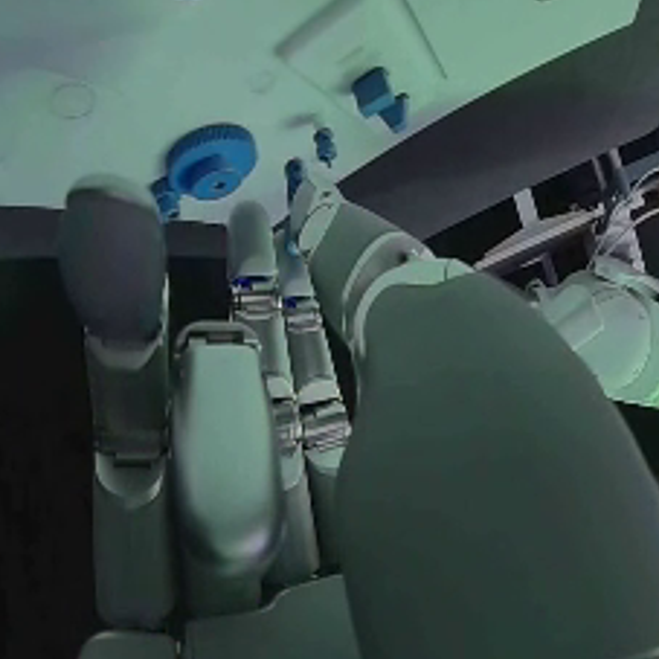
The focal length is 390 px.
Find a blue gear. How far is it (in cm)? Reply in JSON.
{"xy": [207, 166], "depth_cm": 22.0}
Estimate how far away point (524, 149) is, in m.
0.47
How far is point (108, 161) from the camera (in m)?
0.19
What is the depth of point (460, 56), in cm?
23.1
